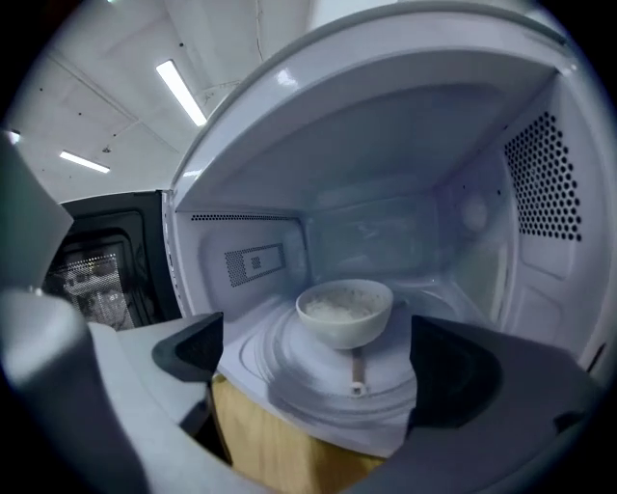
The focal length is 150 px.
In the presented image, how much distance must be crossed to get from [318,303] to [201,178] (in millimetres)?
154

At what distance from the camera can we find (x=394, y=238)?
10.67 inches

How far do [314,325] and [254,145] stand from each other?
0.139 meters

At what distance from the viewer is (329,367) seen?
0.115 metres

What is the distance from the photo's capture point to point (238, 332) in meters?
0.176

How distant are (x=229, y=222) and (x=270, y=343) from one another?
0.174 m

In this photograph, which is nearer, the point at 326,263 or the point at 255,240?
the point at 255,240

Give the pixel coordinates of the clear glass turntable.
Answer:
(318,385)

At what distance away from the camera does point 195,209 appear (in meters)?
0.143

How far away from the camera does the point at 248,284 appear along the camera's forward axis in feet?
0.723

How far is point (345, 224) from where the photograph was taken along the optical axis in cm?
32.7

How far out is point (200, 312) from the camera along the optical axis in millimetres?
143

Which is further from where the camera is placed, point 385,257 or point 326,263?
point 326,263

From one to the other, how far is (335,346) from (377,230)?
0.243 metres

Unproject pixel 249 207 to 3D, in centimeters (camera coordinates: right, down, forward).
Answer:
(-9.2, -5.7, 20.5)

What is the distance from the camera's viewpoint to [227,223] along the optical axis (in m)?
0.191

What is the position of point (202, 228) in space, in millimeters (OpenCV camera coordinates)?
(-134, -22, 157)

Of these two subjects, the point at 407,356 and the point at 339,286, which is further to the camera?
the point at 339,286
